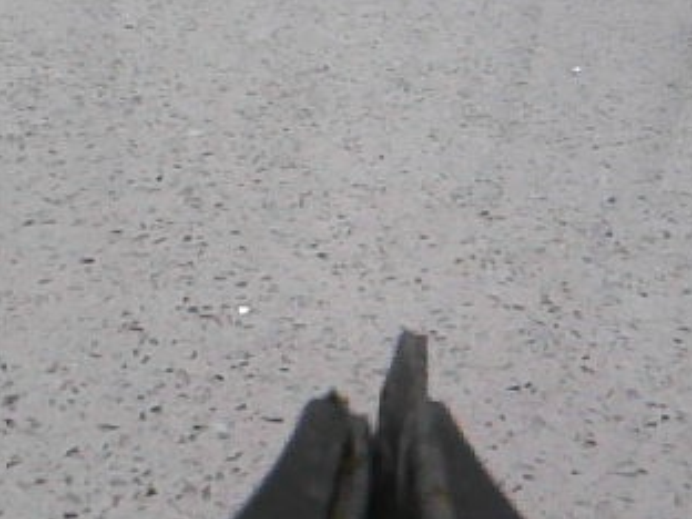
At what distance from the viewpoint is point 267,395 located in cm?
21.9

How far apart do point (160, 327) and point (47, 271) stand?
33 mm

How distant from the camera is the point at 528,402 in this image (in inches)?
8.87

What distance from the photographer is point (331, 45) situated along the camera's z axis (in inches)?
14.96

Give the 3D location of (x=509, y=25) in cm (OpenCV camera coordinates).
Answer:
(6.3, -9.1, 41.8)

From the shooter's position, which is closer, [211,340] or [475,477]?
[475,477]

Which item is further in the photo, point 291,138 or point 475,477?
point 291,138

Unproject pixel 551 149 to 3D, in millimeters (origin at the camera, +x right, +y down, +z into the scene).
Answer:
(63, -33, 328)

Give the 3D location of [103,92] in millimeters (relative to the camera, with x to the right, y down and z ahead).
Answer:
(-73, -50, 328)

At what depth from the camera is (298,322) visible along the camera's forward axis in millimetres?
241

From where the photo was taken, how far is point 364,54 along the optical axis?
37.5 centimetres

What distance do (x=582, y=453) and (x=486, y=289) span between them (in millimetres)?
57

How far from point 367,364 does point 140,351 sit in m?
0.047

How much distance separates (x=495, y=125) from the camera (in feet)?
1.108

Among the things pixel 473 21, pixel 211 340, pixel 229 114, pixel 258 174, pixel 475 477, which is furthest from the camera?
pixel 473 21

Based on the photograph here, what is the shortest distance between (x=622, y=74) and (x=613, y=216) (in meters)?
0.108

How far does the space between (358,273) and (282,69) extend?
0.120m

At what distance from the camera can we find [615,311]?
257 millimetres

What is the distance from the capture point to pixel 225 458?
0.667 ft

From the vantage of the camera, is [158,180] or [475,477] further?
[158,180]

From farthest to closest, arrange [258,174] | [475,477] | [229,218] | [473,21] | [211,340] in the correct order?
[473,21], [258,174], [229,218], [211,340], [475,477]

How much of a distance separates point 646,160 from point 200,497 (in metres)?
0.192

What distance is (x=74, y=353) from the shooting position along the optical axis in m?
0.225
